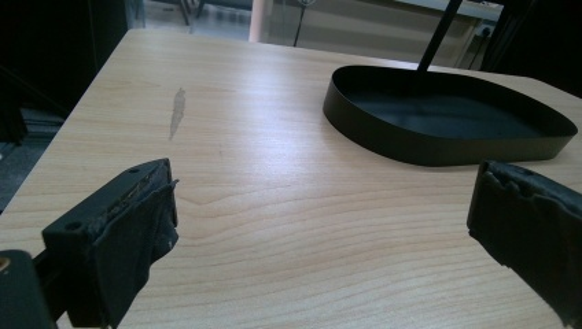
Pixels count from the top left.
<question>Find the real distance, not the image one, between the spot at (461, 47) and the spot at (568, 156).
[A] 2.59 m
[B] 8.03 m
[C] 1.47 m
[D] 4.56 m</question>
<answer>[C] 1.47 m</answer>
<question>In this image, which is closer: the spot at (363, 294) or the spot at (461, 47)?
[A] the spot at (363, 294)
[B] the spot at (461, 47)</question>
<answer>[A] the spot at (363, 294)</answer>
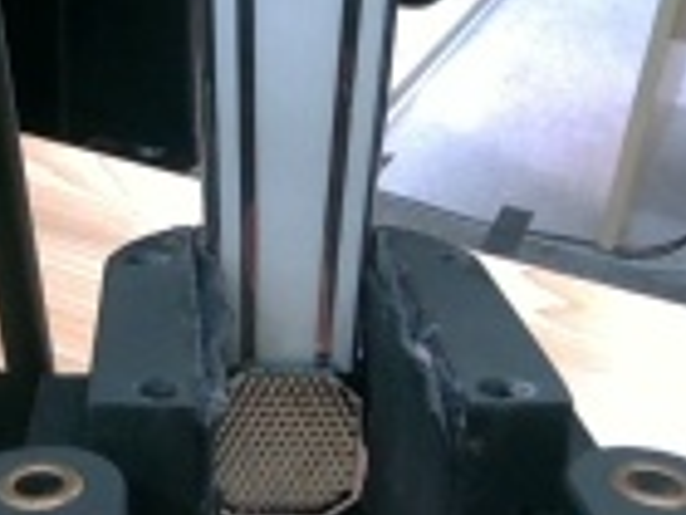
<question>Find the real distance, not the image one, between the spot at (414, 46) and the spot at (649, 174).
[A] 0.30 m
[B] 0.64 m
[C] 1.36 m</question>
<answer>[B] 0.64 m</answer>
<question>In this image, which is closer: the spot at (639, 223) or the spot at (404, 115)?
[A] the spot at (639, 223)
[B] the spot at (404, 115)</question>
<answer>[A] the spot at (639, 223)</answer>
